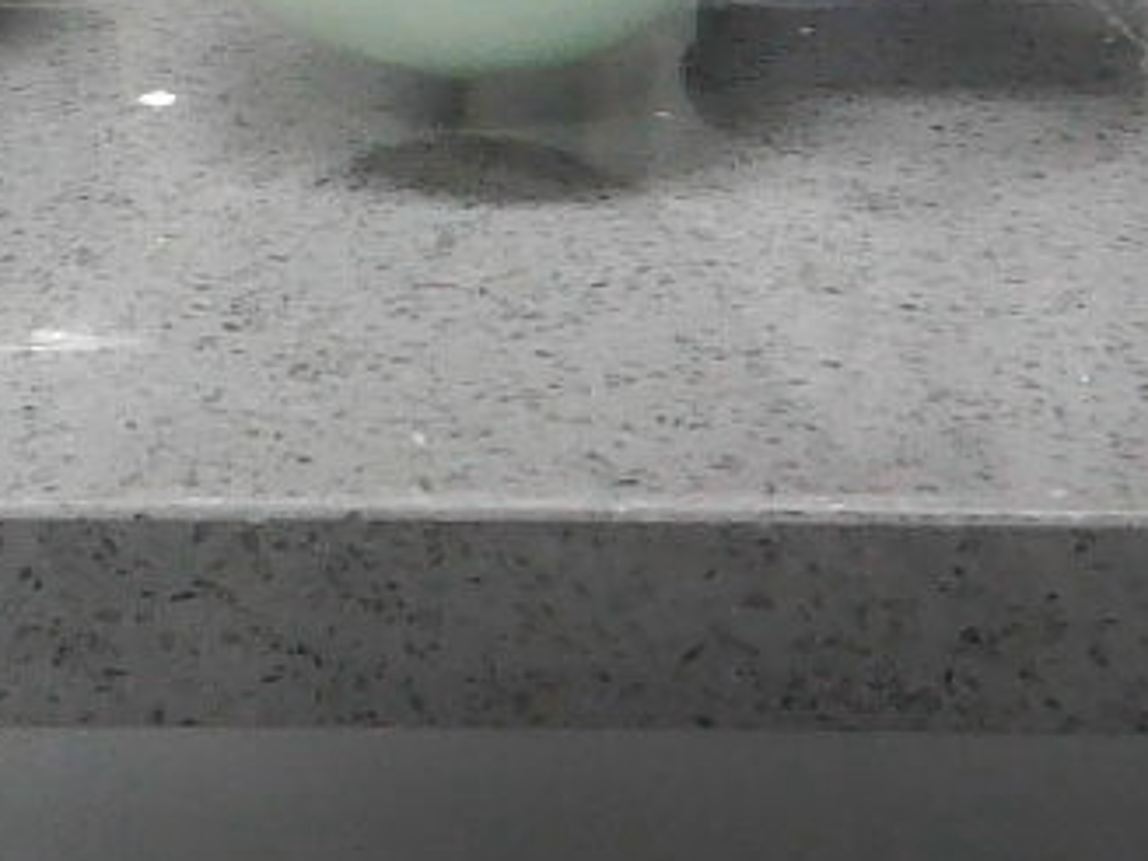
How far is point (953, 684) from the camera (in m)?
0.254
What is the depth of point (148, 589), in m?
0.248
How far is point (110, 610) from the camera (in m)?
0.250
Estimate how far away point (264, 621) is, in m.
0.250
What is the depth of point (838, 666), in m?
0.253
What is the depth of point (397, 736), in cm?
28.4
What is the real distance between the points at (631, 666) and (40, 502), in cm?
8.9
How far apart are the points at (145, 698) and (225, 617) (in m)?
0.019
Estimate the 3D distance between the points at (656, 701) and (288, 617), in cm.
5.6
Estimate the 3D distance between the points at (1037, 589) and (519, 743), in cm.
8.9
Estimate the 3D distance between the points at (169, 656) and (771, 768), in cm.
10.3
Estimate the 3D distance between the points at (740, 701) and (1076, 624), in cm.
5.0
